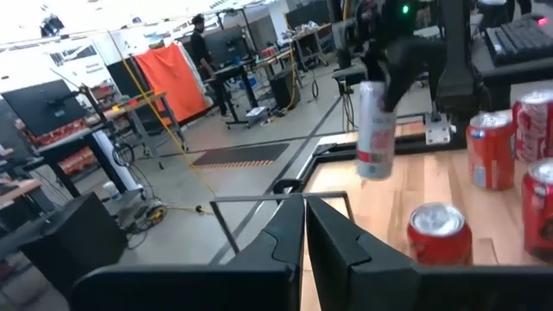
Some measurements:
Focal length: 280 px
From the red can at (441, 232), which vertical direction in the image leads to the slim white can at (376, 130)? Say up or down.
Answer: Up
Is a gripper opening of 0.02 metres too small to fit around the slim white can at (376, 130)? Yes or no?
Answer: Yes
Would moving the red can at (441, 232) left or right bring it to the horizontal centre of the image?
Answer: Left
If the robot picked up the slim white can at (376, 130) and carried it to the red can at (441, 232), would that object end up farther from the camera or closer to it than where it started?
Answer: Closer
